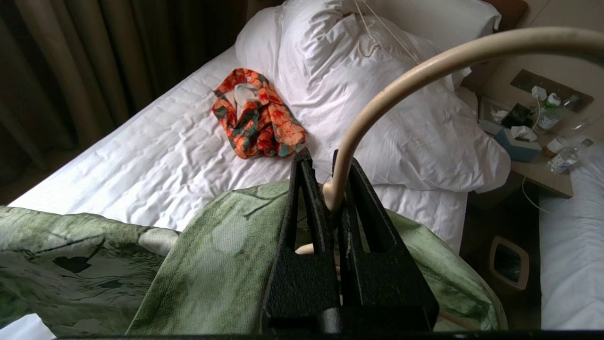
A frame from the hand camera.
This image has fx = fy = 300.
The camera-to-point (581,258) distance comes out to 1.1 m.
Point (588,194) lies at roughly 1.3 m from the camera.
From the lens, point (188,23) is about 1.8 m away.
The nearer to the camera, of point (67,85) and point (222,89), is point (222,89).
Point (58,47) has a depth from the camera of 1.3 m.
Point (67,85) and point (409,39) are 1.5 m apart.
